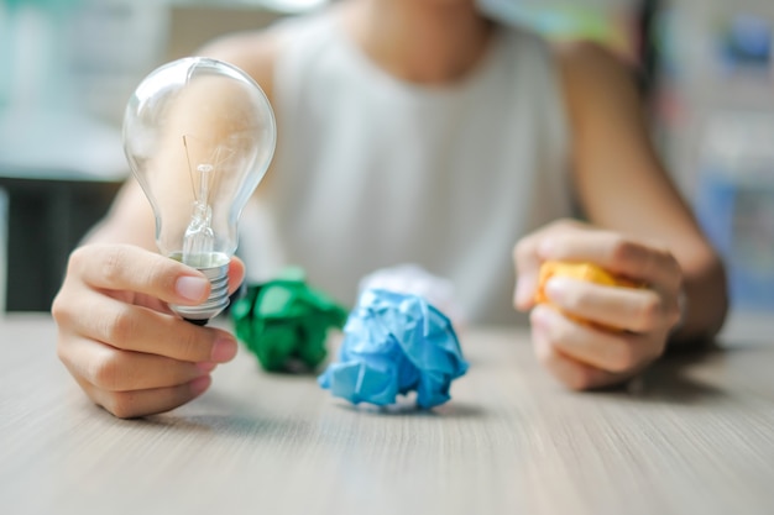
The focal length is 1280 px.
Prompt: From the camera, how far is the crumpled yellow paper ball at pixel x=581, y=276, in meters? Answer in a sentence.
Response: Relative to the camera, the crumpled yellow paper ball at pixel x=581, y=276 sits at a depth of 0.618 meters.

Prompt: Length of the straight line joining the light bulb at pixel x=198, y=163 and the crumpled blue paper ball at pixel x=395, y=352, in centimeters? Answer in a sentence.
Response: The segment joining the light bulb at pixel x=198, y=163 and the crumpled blue paper ball at pixel x=395, y=352 has a length of 12.1 centimeters.

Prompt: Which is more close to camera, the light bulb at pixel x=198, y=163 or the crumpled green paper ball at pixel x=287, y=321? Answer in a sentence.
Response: Between the light bulb at pixel x=198, y=163 and the crumpled green paper ball at pixel x=287, y=321, the one more in the foreground is the light bulb.

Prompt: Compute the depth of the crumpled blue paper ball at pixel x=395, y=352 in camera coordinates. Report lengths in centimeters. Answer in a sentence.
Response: The range from the camera to the crumpled blue paper ball at pixel x=395, y=352 is 57.2 centimeters.

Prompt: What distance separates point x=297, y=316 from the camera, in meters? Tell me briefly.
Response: Looking through the camera, point x=297, y=316 is about 0.640 meters away.

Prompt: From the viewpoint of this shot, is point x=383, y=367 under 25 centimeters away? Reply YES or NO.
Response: NO.

